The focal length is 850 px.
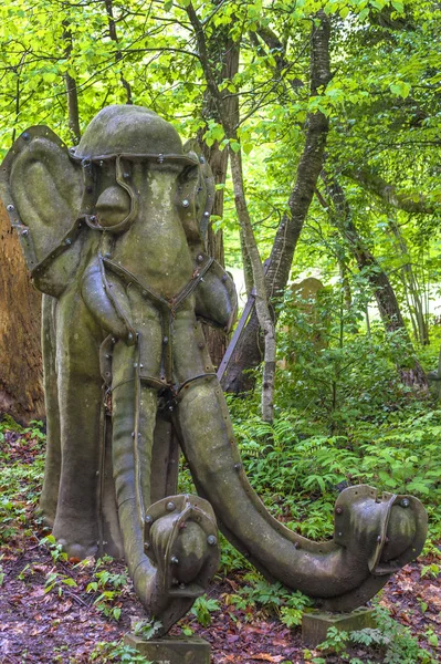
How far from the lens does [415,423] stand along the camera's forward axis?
7660 mm

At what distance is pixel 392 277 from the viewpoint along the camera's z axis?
1608 centimetres

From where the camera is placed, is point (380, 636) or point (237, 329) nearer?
point (380, 636)

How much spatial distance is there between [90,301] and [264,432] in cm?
279

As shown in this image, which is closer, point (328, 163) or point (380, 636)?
point (380, 636)

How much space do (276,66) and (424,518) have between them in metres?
8.17

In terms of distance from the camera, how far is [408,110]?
11.1m

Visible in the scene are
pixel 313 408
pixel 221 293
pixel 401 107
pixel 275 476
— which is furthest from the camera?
pixel 401 107

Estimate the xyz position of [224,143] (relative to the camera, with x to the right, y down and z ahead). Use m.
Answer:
(0.04, -1.61, 7.25)

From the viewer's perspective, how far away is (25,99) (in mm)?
11984

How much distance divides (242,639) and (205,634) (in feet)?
0.68

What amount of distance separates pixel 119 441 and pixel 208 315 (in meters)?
1.01

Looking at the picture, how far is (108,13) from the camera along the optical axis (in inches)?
400

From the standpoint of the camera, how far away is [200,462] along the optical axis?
4.95 metres

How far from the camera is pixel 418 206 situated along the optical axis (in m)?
13.3

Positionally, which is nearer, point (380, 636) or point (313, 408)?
point (380, 636)

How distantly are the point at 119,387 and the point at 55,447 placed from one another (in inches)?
44.5

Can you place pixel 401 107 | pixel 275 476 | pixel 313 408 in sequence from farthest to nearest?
pixel 401 107 → pixel 313 408 → pixel 275 476

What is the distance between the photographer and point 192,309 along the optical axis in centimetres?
524

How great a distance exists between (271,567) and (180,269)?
1.82 metres

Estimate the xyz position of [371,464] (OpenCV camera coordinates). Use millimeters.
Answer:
(1154, 1007, 6453)

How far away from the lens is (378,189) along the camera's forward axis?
13758 millimetres

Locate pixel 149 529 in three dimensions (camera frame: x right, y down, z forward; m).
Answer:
(-0.31, 0.88, 3.76)
